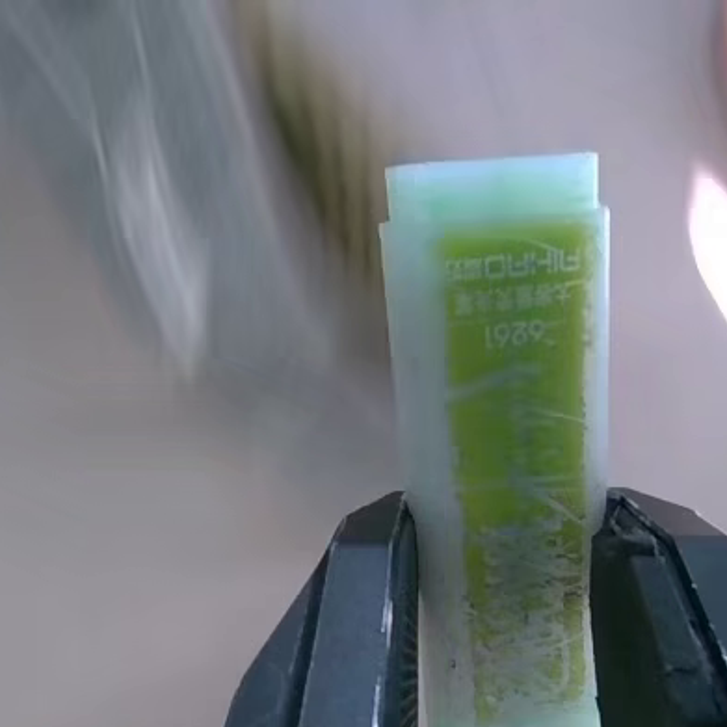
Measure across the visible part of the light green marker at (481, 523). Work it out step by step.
Actual span: about 2.3 cm
Endpoints: (417, 523), (599, 523)
Span in the image = 599 - 417 = 182 px
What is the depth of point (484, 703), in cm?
9.9
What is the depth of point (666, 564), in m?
0.077
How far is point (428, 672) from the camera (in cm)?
10.0
